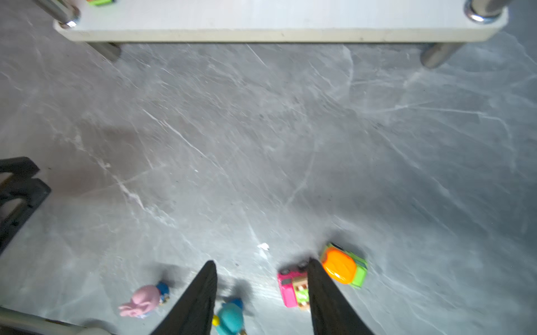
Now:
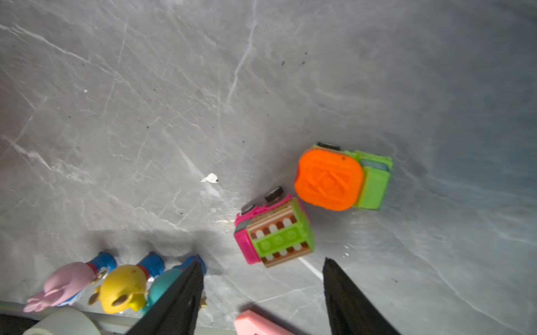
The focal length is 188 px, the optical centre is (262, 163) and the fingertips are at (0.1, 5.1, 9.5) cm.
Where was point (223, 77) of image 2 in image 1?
[286, 192]
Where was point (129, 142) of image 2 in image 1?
[215, 209]
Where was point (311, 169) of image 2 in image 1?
[332, 258]
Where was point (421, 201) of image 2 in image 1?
[380, 288]
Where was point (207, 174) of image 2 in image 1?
[262, 243]
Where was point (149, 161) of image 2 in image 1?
[225, 225]
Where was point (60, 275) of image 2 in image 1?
[147, 293]
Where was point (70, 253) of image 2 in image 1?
[128, 277]
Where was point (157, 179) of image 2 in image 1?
[226, 238]
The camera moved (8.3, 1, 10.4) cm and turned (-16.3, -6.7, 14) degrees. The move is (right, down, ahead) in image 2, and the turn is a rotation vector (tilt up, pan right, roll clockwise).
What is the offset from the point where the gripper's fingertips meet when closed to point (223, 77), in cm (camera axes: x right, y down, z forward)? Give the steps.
Same point in image 1: (286, 192)
Lens distortion: small
With the camera's turn undone = (286, 192) rotated by (16.3, 6.7, -14) degrees = (309, 129)
Disparity in x = 309 - 223 = 86 px
Pixels from centre = 309 - 262 = 47 px
Depth = (focal length * move right - pixels from centre * move ahead) / disparity = (188 * 8.3 - 47 * 10.4) / 86 = (1560.4 - 488.8) / 86 = 1071.6 / 86 = 12.5 cm
Right of the camera ≈ -2.6 cm
Down from the camera ≈ -5.3 cm
Offset = (right, down, depth) - fingertips = (-2.6, -5.3, 12.5) - (0.1, 5.1, 9.5) = (-2.7, -10.4, 3.0) cm
Between the fingers? no
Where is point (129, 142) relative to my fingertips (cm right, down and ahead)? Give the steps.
Same point in image 1: (215, 209)
Lens distortion: small
With the camera's turn undone = (215, 209) rotated by (16.3, 6.7, -14) degrees = (244, 162)
Disparity in x = 244 - 129 = 115 px
Pixels from centre = 244 - 262 = -18 px
Depth = (focal length * move right - pixels from centre * move ahead) / disparity = (188 * 8.3 - (-18) * 10.4) / 115 = (1560.4 - (-187.2)) / 115 = 1747.6 / 115 = 15.2 cm
Right of the camera = (x - centre x) * depth / focal length = (129 - 262) * 15.2 / 188 = -10.8 cm
Down from the camera = (y - centre y) * depth / focal length = (142 - 163) * 15.2 / 188 = -1.7 cm
Offset = (right, down, depth) - fingertips = (-10.8, -1.7, 15.2) - (0.1, 5.1, 9.5) = (-10.9, -6.8, 5.7) cm
Between the fingers? no
